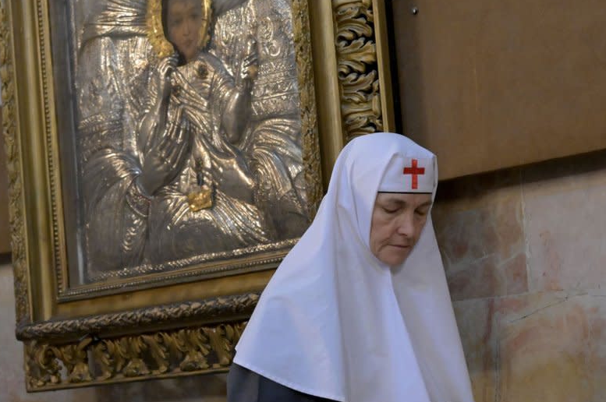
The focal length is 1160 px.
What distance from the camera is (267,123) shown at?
4297mm

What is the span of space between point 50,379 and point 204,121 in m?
1.30

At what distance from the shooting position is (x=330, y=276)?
3195 millimetres

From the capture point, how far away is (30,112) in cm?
496

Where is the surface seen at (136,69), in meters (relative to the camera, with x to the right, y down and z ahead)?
(-0.68, -0.54, 4.73)

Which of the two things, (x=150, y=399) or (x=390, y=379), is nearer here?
(x=390, y=379)

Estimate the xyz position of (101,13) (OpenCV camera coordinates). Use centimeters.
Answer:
(-85, -79, 486)

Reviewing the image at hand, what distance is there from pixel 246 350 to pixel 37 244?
6.62 ft

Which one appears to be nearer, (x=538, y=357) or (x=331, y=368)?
(x=331, y=368)

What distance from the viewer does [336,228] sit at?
3.27 meters

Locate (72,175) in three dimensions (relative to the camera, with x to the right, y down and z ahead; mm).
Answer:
(-977, -108, 4905)

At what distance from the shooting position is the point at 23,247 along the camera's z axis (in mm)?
4923

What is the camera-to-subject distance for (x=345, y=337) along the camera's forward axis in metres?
3.19

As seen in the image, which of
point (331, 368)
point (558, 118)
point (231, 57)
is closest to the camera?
point (331, 368)

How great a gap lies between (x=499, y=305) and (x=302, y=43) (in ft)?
3.76

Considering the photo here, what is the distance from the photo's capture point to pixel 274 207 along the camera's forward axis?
4.26 m

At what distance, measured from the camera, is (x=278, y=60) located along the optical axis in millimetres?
4259

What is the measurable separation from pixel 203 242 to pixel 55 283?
78 cm

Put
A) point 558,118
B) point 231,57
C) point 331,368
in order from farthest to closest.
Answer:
1. point 231,57
2. point 558,118
3. point 331,368

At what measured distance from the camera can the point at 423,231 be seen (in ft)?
11.2

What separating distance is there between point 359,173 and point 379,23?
862 mm

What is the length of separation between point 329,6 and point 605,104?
107 centimetres
